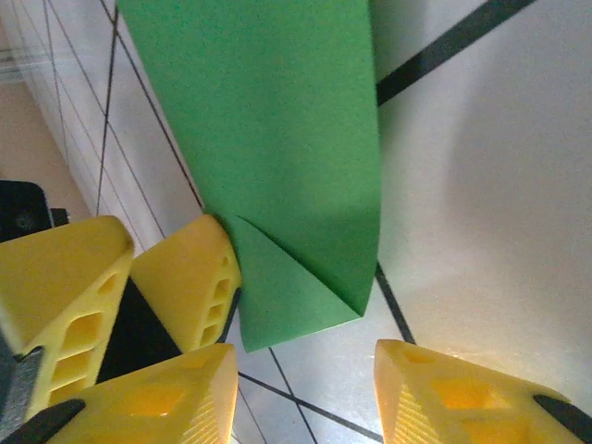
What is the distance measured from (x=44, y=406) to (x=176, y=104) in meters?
0.104

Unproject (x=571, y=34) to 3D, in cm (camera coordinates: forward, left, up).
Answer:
(4.6, -3.5, 2.4)

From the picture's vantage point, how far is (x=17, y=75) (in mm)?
634

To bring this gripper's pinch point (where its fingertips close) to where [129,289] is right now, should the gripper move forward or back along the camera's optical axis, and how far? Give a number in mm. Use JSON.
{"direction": "forward", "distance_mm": 40}

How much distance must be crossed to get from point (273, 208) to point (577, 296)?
0.081 metres

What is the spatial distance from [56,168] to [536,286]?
750 millimetres

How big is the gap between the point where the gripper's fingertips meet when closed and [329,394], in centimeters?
6.5

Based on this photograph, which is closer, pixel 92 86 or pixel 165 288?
pixel 165 288

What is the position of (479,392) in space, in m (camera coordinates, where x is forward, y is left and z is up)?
(0.069, -0.035, -0.032)

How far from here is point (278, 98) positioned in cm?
9.1

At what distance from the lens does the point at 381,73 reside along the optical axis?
0.070 m

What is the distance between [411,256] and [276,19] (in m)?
0.060

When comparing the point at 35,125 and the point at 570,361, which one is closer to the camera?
the point at 570,361

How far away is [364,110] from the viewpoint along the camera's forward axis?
7.4cm

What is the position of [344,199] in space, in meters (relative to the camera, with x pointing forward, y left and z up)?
(0.090, -0.012, 0.007)

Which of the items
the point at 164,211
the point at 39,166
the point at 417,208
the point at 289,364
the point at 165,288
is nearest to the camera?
the point at 417,208

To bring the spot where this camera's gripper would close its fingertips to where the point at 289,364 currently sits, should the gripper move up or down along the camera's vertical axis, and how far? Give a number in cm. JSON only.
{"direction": "down", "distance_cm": 3.0}

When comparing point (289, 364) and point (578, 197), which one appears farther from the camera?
point (289, 364)

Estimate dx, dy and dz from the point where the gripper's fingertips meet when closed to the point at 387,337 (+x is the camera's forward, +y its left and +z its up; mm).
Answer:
(9, -24, 3)

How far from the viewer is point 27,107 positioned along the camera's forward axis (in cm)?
63.8

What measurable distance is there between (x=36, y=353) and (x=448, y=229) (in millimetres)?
100

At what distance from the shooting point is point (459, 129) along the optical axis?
62 millimetres

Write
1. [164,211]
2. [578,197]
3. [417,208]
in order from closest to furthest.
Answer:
[578,197] < [417,208] < [164,211]

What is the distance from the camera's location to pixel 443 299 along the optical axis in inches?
3.15

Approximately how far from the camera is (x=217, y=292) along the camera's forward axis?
0.520 feet

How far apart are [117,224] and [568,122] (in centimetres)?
10.7

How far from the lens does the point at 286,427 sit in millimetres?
213
